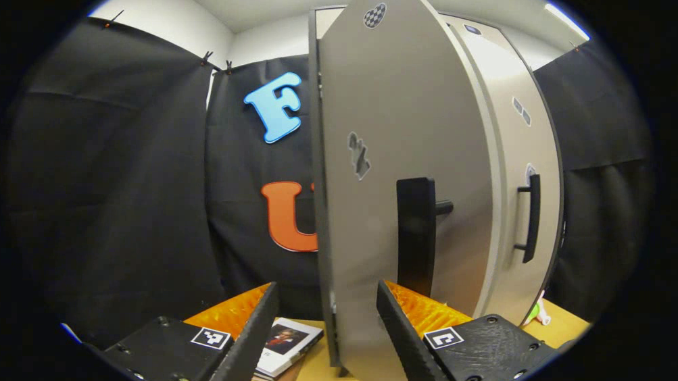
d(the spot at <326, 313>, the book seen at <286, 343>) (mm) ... 308
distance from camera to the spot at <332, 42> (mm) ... 295
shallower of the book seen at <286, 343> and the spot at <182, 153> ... book seen at <286, 343>
